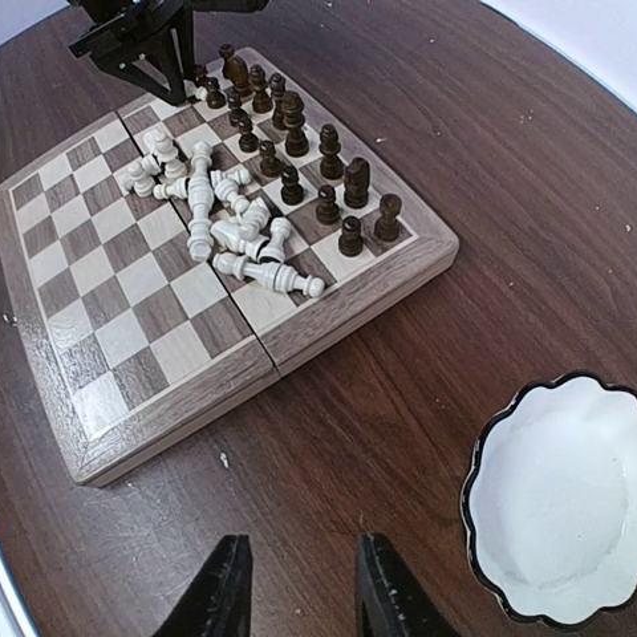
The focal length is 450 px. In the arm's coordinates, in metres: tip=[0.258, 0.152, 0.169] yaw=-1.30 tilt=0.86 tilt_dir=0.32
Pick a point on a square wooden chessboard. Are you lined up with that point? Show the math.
Square wooden chessboard: at (146, 344)
Going straight down, the gripper lands at: (319, 533)
Error right in the image ≈ -0.102 m
Error up in the image ≈ 0.110 m
Image right, in the arm's axes = (cos(yaw), sin(yaw)) = (cos(-1.30), sin(-1.30)) = (0.267, -0.964)
Image up, in the arm's axes = (-sin(yaw), cos(yaw)) = (0.964, 0.267)
Move = error right * image right + error up * image up = -0.102 * (0.267, -0.964) + 0.110 * (0.964, 0.267) = (0.079, 0.128) m
New position = tip + move = (0.258, 0.152) + (0.079, 0.128) = (0.337, 0.280) m
Length of the move = sqrt(0.079^2 + 0.128^2) = 0.150 m
Lined up (within 0.02 m)? 0.150 >= 0.02, so no
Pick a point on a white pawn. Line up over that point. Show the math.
White pawn: at (272, 252)
Going straight down, the gripper lands at: (319, 533)
Error right in the image ≈ -0.022 m
Error up in the image ≈ 0.158 m
Image right, in the arm's axes = (cos(yaw), sin(yaw)) = (cos(-1.30), sin(-1.30)) = (0.267, -0.964)
Image up, in the arm's axes = (-sin(yaw), cos(yaw)) = (0.964, 0.267)
Move = error right * image right + error up * image up = -0.022 * (0.267, -0.964) + 0.158 * (0.964, 0.267) = (0.146, 0.063) m
New position = tip + move = (0.258, 0.152) + (0.146, 0.063) = (0.404, 0.215) m
Length of the move = sqrt(0.146^2 + 0.063^2) = 0.159 m
Lined up already (within 0.02 m)? 0.159 >= 0.02, so no
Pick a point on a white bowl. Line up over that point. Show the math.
White bowl: at (571, 498)
Going straight down, the gripper lands at: (319, 533)
Error right in the image ≈ 0.152 m
Error up in the image ≈ 0.003 m
Image right, in the arm's axes = (cos(yaw), sin(yaw)) = (cos(-1.30), sin(-1.30)) = (0.267, -0.964)
Image up, in the arm's axes = (-sin(yaw), cos(yaw)) = (0.964, 0.267)
Move = error right * image right + error up * image up = 0.152 * (0.267, -0.964) + 0.003 * (0.964, 0.267) = (0.043, -0.146) m
New position = tip + move = (0.258, 0.152) + (0.043, -0.146) = (0.301, 0.006) m
Length of the move = sqrt(0.043^2 + (-0.146)^2) = 0.152 m
Lined up already (within 0.02 m)? 0.152 >= 0.02, so no
